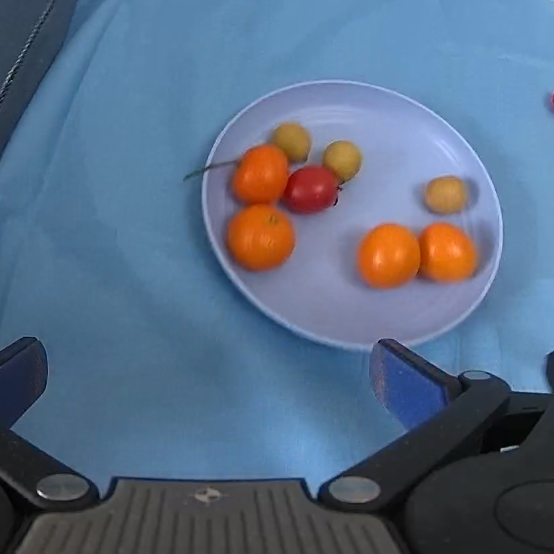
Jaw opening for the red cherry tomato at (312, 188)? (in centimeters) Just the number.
3.3
